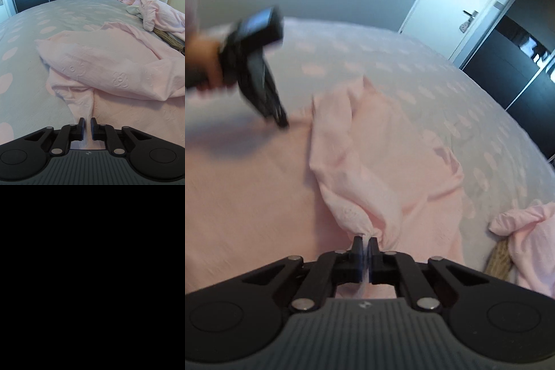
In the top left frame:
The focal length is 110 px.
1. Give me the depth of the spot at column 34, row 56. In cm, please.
~26.1 cm.
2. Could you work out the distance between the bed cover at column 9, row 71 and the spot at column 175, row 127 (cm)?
~42.9 cm.
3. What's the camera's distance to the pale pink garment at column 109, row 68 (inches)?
~6.4 in.
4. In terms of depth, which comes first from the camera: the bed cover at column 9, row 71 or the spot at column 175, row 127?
The spot at column 175, row 127.
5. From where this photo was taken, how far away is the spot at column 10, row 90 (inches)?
~7.8 in.
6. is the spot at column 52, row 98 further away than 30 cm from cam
No.
